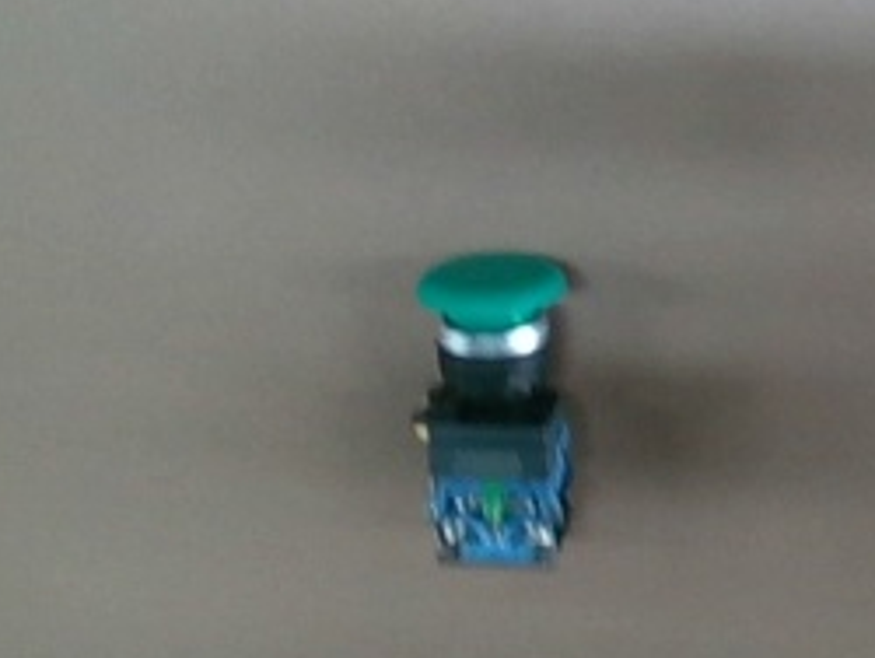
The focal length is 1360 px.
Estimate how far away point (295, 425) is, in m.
0.384
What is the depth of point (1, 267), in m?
0.380
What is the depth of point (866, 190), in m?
0.353
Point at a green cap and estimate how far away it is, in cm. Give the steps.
Pixel: (488, 288)
Opposite edges: (418, 292), (565, 292)
Size in the image = 565 - 418 = 147 px
True size: about 3.7 cm
Distance = focal length * true size / size in the image = 1360 * 3.7 / 147 = 34.2 cm
